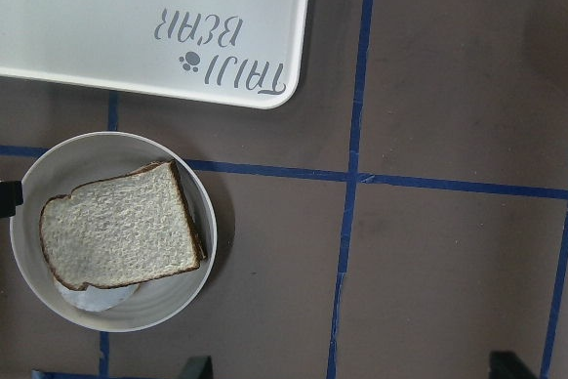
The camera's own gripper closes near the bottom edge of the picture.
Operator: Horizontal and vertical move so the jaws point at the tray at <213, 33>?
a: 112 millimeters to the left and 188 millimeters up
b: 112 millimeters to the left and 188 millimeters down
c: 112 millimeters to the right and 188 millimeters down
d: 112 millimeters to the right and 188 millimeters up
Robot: a
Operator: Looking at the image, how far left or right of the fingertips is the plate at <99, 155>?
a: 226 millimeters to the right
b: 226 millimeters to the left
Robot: b
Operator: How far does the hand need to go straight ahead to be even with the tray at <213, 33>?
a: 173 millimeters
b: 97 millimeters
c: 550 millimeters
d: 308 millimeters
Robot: d
